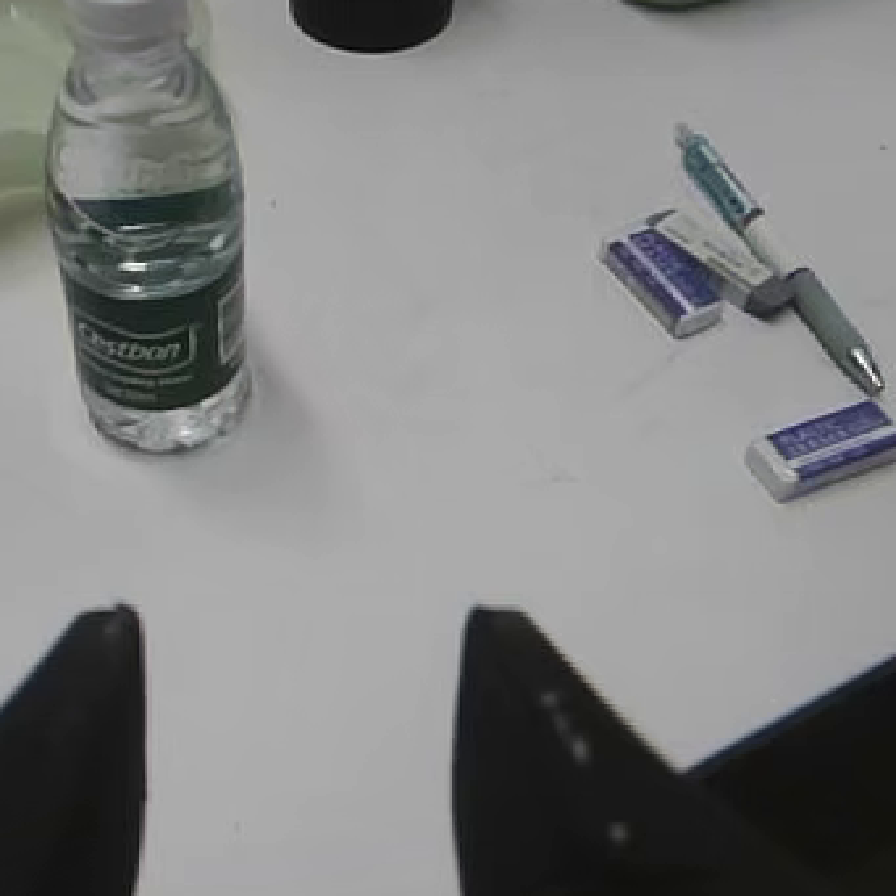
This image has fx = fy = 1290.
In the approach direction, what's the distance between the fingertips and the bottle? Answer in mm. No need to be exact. 249 millimetres
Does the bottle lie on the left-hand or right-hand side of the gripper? left
